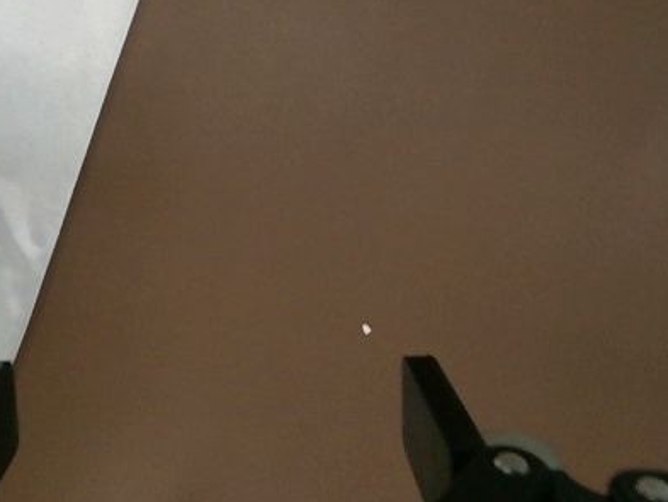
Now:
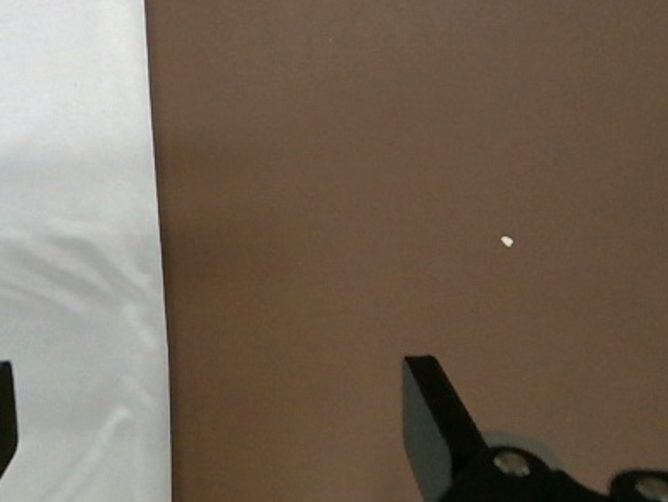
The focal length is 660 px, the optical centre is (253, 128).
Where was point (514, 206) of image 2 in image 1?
[383, 302]
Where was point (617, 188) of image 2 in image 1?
[470, 317]
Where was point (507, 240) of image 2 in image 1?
[366, 328]
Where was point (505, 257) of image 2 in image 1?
[360, 341]
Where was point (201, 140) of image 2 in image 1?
[140, 142]
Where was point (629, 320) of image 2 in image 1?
hidden
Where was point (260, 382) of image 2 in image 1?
[103, 380]
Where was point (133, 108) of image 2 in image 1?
[88, 87]
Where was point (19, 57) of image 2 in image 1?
out of view
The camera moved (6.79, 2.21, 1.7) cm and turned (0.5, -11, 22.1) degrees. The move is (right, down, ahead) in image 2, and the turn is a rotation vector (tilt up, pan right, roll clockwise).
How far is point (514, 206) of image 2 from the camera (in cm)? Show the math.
Match in image 1: (383, 302)
Lens distortion: small
Without the rotation = (383, 302) rotated by (-0.5, 11, -22.1) degrees = (582, 229)
Shift in x = 582 - 514 = 68 px
Pixels from centre = 582 - 253 = 329 px
Depth = (focal length * move right - pixels from centre * move ahead) / shift = (660 * 6.79 - 329 * 1.7) / 68 = (4481.4 - 559.3) / 68 = 3922.1 / 68 = 57.7 cm
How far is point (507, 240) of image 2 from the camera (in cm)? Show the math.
Match in image 1: (366, 328)
Lens distortion: small
Without the rotation = (366, 328) rotated by (-0.5, 11, -22.1) degrees = (575, 261)
Shift in x = 575 - 507 = 68 px
Pixels from centre = 575 - 253 = 322 px
Depth = (focal length * move right - pixels from centre * move ahead) / shift = (660 * 6.79 - 322 * 1.7) / 68 = (4481.4 - 547.4) / 68 = 3934 / 68 = 57.9 cm
